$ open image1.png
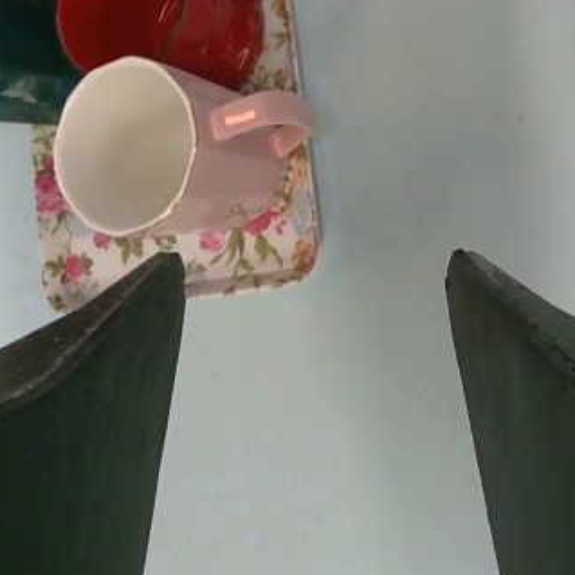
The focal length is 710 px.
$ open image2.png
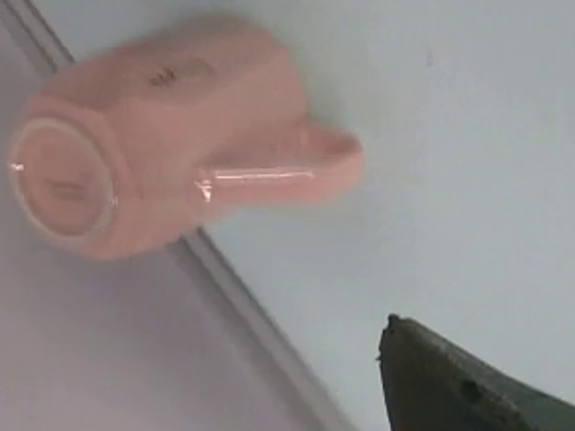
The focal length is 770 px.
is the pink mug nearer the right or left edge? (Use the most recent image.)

Left

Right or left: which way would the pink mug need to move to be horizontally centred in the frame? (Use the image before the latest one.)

Right

